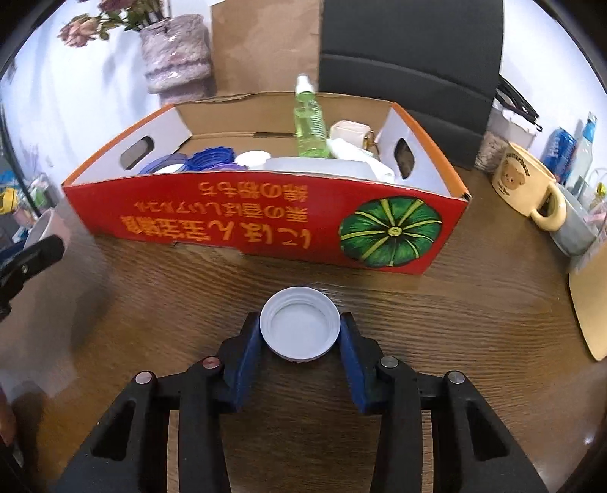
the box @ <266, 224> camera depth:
13 cm
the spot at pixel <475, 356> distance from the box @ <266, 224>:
16 cm
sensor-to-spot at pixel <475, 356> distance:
11 cm
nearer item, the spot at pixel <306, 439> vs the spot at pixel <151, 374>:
The spot at pixel <151, 374>
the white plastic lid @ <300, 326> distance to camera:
12 cm
